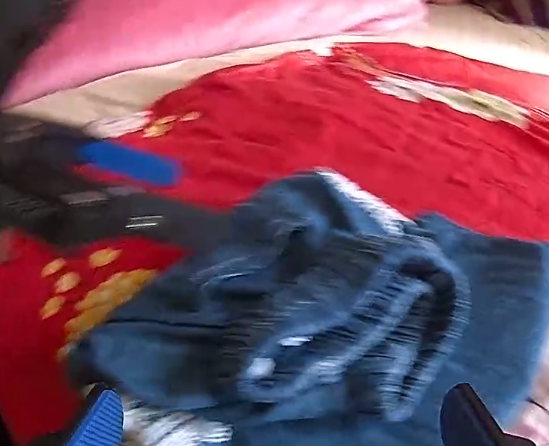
what is distance between the pants at [338, 365] and pixel [217, 102]
40.0 cm
Who's closer to the camera, pixel [542, 387] or pixel [261, 43]?
pixel [542, 387]
the camera and the pants at [338, 365] less than 30 cm apart?
yes
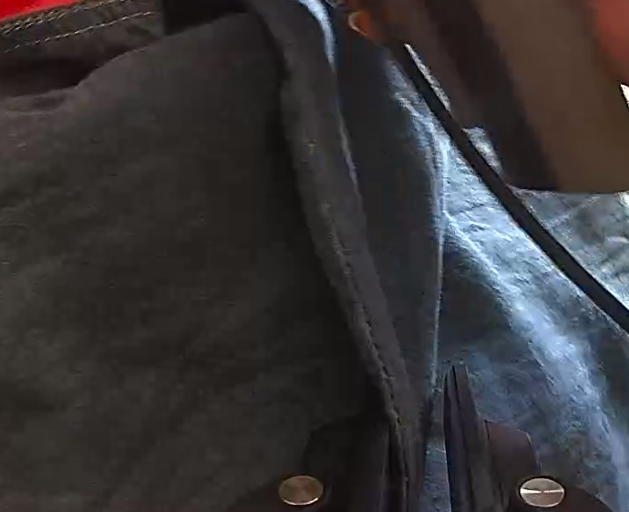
what is distance between pixel [521, 358] and pixel [192, 389]
8.3 cm
Who's closer to the camera, pixel [151, 179] or pixel [521, 358]?
pixel [151, 179]
the camera and pixel [543, 437] less than 6.9 cm apart?
no
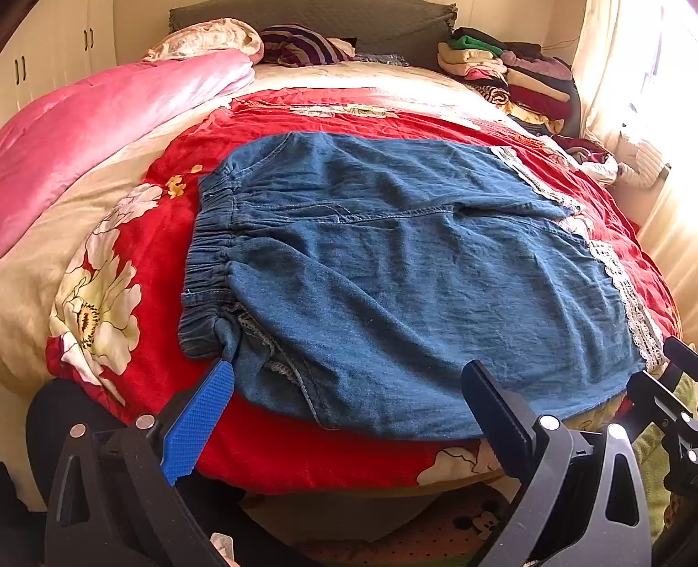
what is distance between pixel [328, 403] and the red flowered bedspread at [164, 231]
20.5 cm
Who's closer to the camera, pixel [328, 403] or the red flowered bedspread at [164, 231]?
pixel [328, 403]
the camera and pixel [368, 244] less than 10 cm apart?
no
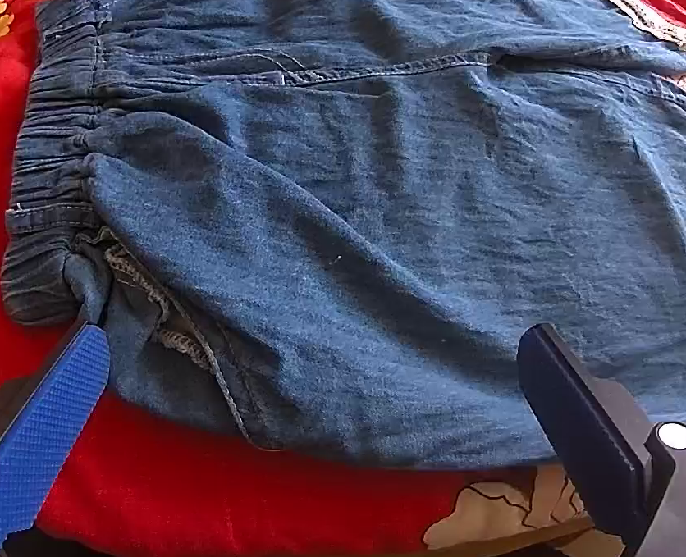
what is distance between pixel [219, 136] and the bed at [172, 502]
14.2 cm
Who's closer to the camera, pixel [82, 347] or the bed at [172, 502]?
pixel [82, 347]
the camera and pixel [587, 347] less than 10 cm apart?
no
